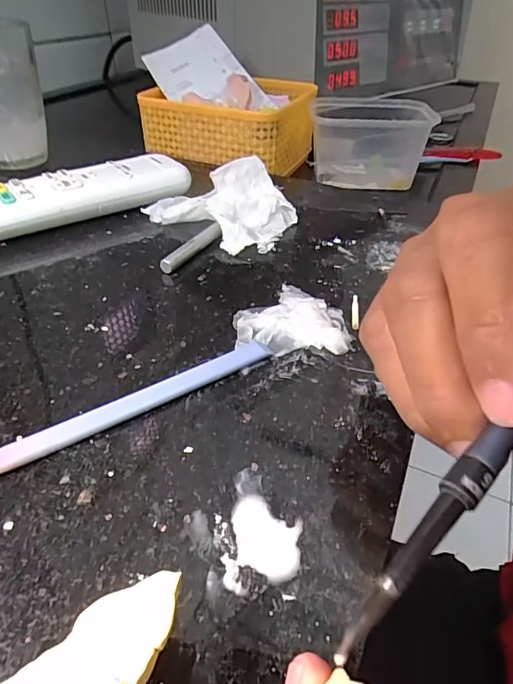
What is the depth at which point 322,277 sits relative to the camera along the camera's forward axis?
24.3cm

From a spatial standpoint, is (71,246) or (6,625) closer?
(6,625)

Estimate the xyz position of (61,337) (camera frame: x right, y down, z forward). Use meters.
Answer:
(-0.087, -0.002, 0.200)

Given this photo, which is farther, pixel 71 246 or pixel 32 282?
pixel 71 246

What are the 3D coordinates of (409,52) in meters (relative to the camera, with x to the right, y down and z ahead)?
(0.195, -0.369, 0.571)

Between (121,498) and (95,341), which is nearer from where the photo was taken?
(121,498)

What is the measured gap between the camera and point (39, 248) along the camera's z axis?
261 millimetres

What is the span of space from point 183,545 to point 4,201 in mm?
228

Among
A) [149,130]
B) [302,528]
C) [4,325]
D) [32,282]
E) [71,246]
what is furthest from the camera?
[149,130]

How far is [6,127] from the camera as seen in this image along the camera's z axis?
340 millimetres

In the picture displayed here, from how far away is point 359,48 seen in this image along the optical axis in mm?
527

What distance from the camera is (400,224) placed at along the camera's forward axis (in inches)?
11.60

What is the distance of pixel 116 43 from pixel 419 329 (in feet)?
2.84

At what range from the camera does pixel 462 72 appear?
678 millimetres

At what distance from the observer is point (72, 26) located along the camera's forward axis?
806 mm

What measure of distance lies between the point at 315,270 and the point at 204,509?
0.15 m

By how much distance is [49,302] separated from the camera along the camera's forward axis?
220 mm

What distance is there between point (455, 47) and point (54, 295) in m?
0.68

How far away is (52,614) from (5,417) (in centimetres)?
7.6

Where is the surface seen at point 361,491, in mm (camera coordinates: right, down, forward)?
(34, 48, 143)

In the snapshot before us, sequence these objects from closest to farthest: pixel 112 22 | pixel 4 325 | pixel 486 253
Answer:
1. pixel 486 253
2. pixel 4 325
3. pixel 112 22

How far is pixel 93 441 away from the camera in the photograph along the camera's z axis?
0.512 feet

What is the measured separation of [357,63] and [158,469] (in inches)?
21.25
